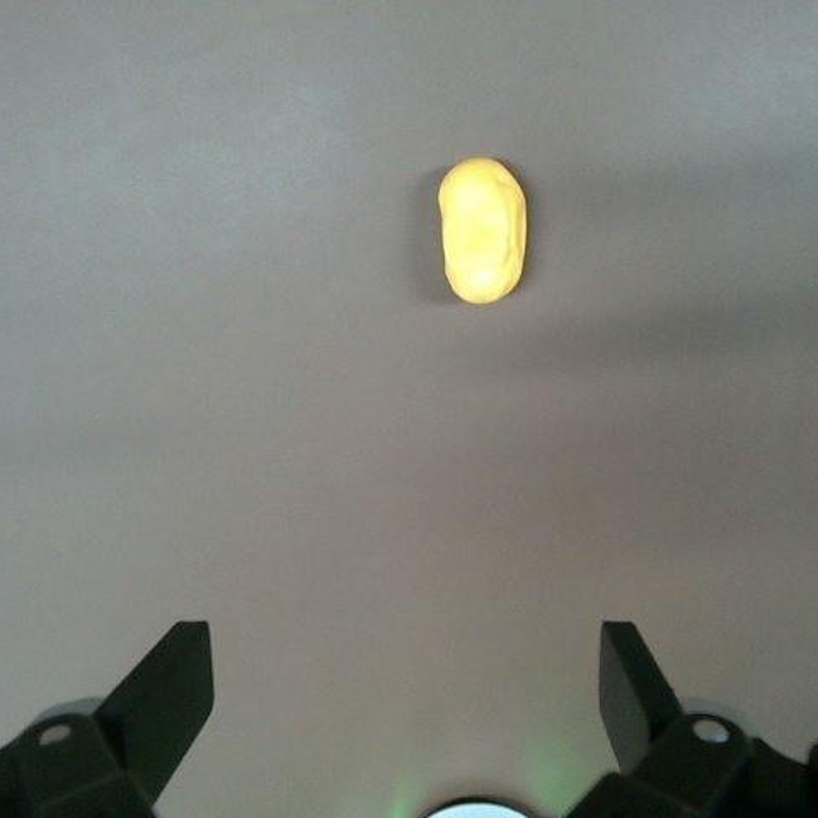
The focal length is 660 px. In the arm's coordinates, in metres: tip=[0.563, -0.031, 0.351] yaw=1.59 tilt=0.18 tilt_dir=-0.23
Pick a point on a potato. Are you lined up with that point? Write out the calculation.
Potato: pixel (486, 230)
Going straight down, the gripper lands at: (454, 379)
Error right in the picture ≈ 0.024 m
Error up in the picture ≈ 0.107 m
Picture right, in the arm's axes = (cos(yaw), sin(yaw)) = (cos(1.59), sin(1.59)) = (-0.019, 1.000)
Picture up, in the arm's axes = (-sin(yaw), cos(yaw)) = (-1.000, -0.019)
Move = error right × picture right + error up × picture up = 0.024 × (-0.019, 1.000) + 0.107 × (-1.000, -0.019) = (-0.107, 0.022) m
New position = tip + move = (0.563, -0.031) + (-0.107, 0.022) = (0.456, -0.009) m
Distance to move = √((-0.107)² + 0.022²) = 0.109 m
Lined up (within 0.02 m)? 0.109 ≥ 0.02, so no
